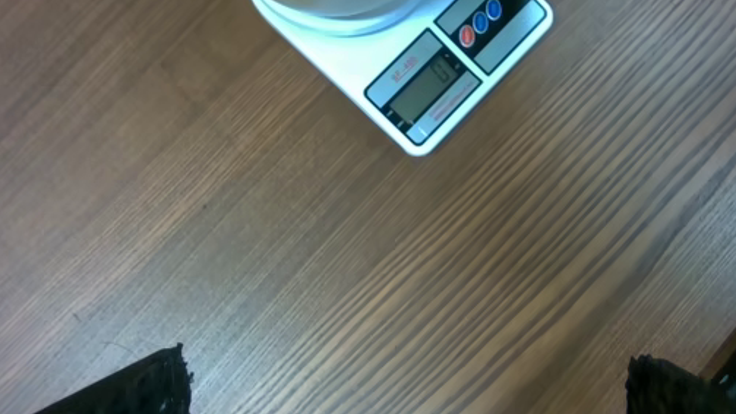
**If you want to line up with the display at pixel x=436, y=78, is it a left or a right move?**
Right.

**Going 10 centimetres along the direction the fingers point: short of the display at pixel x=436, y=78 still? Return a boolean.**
True

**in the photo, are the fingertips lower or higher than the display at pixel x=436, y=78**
Lower.

